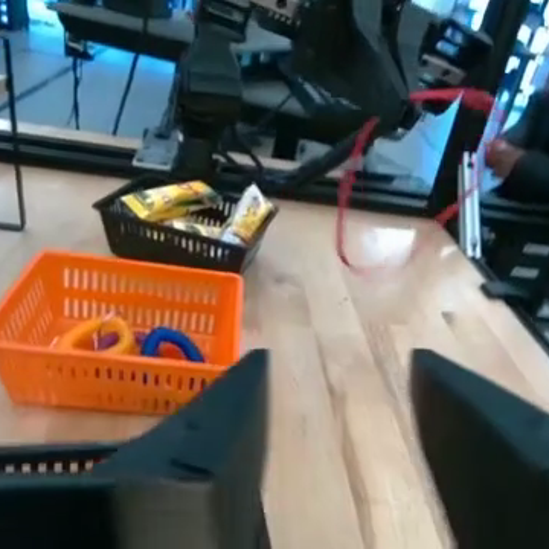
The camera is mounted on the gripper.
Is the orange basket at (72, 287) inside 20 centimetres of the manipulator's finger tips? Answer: No.
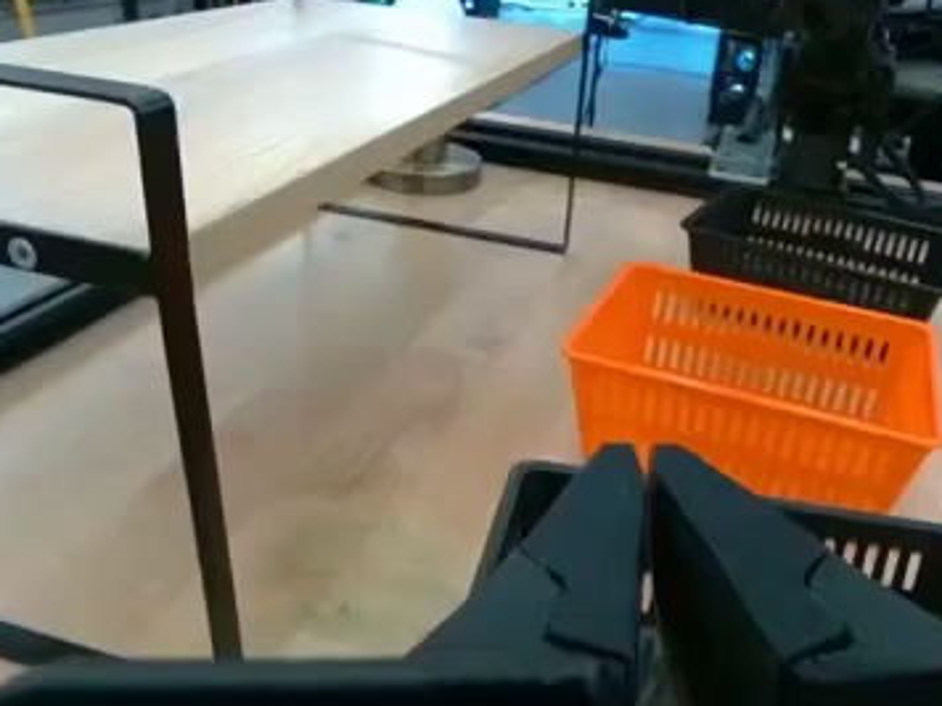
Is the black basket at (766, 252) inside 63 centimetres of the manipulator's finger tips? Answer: Yes.
